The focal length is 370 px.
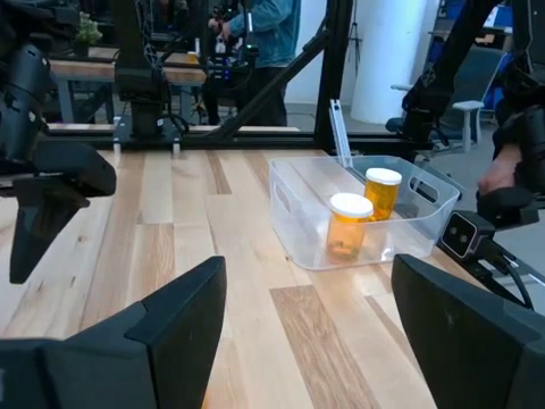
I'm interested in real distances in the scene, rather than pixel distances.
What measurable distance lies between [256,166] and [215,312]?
59.6 centimetres

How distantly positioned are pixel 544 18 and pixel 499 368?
428 mm

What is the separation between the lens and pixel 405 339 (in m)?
0.319

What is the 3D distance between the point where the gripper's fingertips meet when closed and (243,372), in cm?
20.2

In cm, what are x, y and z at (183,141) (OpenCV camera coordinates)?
(-17.6, -12.5, 73.3)

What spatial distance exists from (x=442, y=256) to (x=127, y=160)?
0.528 metres

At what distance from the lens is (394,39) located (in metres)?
3.364

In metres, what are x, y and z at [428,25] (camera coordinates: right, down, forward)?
(1.475, -1.691, 3.435)

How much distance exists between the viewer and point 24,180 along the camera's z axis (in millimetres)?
265

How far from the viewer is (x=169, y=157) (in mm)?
686

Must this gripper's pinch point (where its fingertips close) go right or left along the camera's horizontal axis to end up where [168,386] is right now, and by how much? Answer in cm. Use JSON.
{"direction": "left", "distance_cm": 3.1}

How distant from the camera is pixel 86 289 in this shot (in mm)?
346

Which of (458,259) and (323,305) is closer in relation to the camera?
(323,305)

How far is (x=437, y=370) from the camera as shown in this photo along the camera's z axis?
8.0 cm

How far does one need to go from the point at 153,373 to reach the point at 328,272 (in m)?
0.353

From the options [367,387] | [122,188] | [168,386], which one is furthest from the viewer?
[122,188]

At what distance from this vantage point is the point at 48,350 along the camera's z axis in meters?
0.039

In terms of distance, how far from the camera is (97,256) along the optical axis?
1.291 feet

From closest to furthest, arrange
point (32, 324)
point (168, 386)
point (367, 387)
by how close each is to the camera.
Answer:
point (168, 386)
point (367, 387)
point (32, 324)

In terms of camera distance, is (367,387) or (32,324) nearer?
(367,387)

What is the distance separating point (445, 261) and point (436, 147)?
58.8 cm

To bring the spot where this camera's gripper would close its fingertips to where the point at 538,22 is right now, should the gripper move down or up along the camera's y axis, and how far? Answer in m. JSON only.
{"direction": "up", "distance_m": 0.199}

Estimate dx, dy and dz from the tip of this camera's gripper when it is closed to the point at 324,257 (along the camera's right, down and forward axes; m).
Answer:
(0.044, 0.037, 0.288)

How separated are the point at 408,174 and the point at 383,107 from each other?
10.835ft

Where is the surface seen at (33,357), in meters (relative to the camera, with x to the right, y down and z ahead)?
(-0.024, 0.015, 0.036)

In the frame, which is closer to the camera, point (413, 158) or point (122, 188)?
point (122, 188)

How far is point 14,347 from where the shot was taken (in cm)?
3.6
